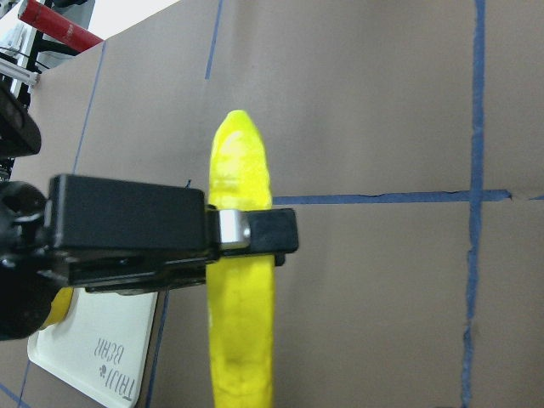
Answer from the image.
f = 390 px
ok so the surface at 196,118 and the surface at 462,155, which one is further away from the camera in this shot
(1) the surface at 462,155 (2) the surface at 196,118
2

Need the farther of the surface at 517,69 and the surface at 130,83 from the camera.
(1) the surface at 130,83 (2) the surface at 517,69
1

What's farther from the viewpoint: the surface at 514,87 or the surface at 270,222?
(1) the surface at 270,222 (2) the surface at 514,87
2

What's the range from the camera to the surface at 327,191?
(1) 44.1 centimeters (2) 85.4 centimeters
1

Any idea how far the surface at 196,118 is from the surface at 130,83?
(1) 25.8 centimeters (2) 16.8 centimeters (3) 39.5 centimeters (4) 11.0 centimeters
1

